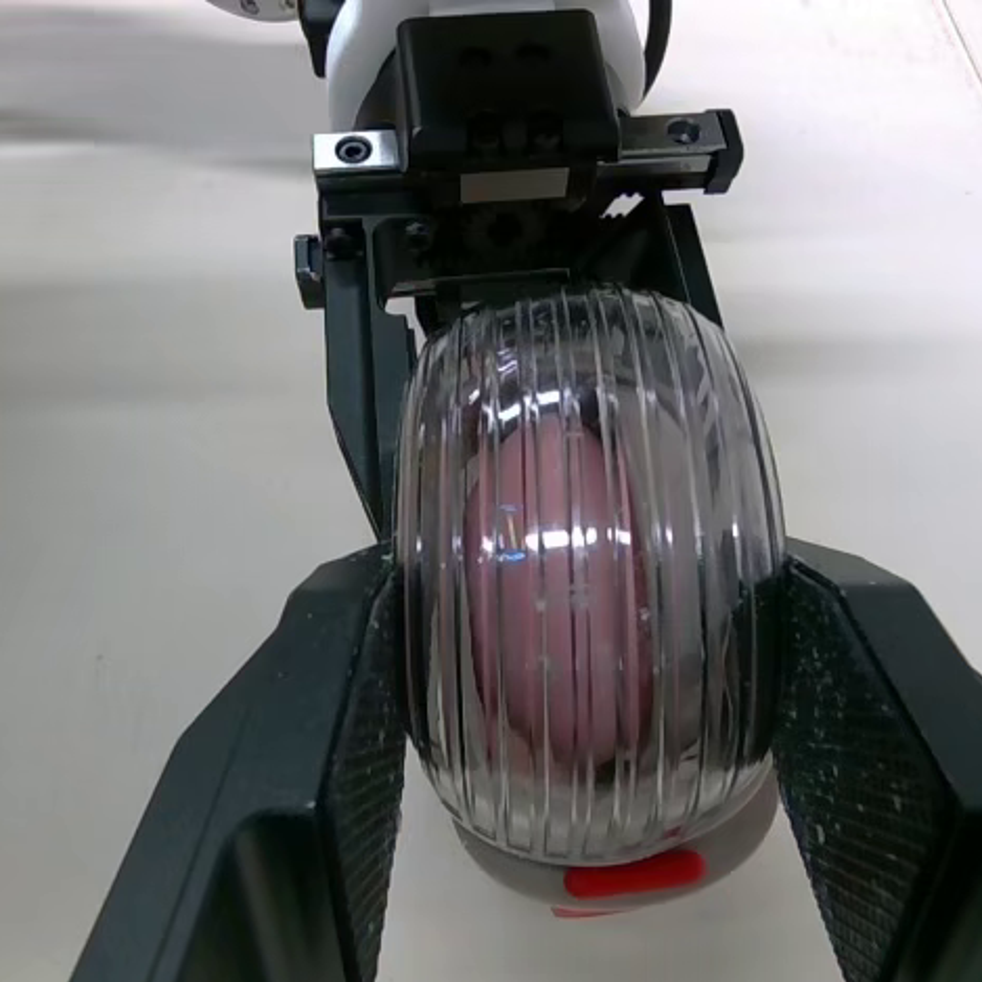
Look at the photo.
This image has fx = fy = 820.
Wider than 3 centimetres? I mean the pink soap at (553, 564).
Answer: No.
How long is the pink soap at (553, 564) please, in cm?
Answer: 3.5 centimetres.
